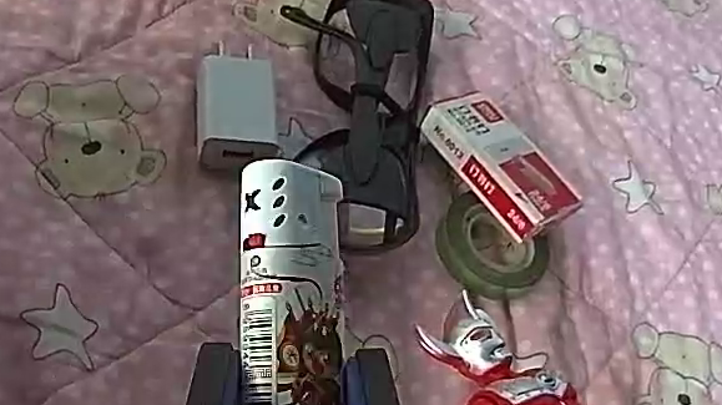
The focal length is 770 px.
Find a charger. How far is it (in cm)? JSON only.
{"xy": [231, 87], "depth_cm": 30.4}
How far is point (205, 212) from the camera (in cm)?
29.0
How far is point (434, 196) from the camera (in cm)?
32.0
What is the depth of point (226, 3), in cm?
35.4
